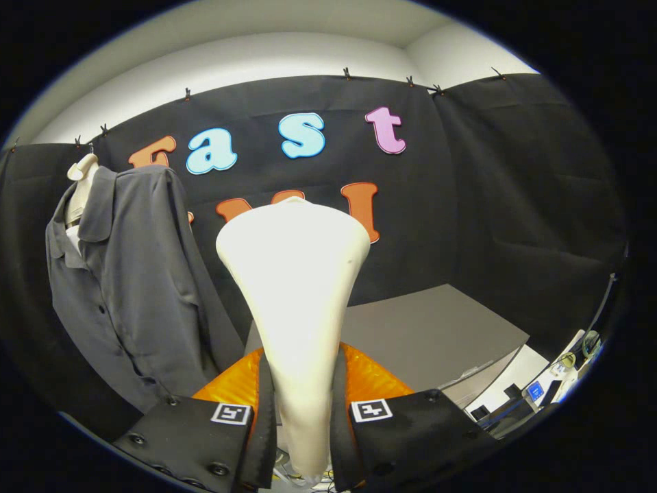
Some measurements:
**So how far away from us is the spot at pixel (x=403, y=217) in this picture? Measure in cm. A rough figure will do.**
It's 110 centimeters away.

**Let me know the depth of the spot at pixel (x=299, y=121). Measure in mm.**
Depth: 873 millimeters.

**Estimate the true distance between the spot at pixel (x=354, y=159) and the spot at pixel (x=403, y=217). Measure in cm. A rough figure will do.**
approx 41 centimeters

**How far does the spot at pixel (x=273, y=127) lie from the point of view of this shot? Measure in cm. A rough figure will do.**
The depth is 86 centimeters.

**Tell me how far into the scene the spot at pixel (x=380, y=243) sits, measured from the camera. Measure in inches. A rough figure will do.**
About 44 inches.

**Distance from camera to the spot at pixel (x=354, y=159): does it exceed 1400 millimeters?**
nope

